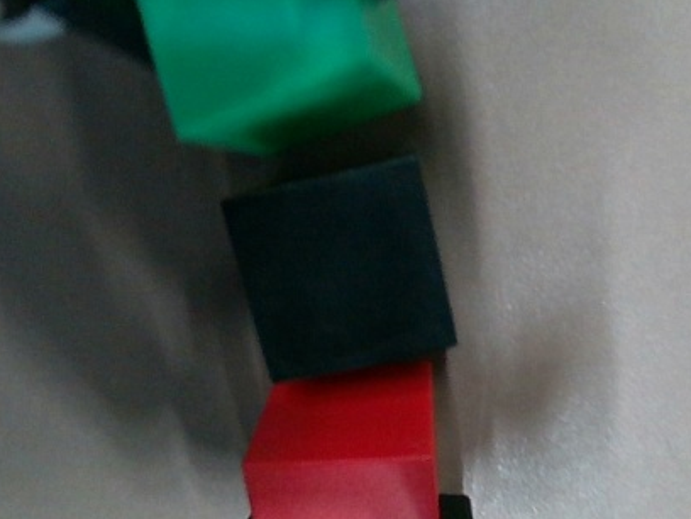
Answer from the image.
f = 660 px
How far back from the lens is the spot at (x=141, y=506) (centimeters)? approximately 16.5 cm
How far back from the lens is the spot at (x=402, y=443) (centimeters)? approximately 12.1 cm
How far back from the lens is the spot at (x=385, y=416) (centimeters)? approximately 13.0 cm
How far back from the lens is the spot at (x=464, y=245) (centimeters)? approximately 14.4 cm
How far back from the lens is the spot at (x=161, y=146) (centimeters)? approximately 14.9 cm
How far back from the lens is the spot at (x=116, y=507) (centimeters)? approximately 16.6 cm
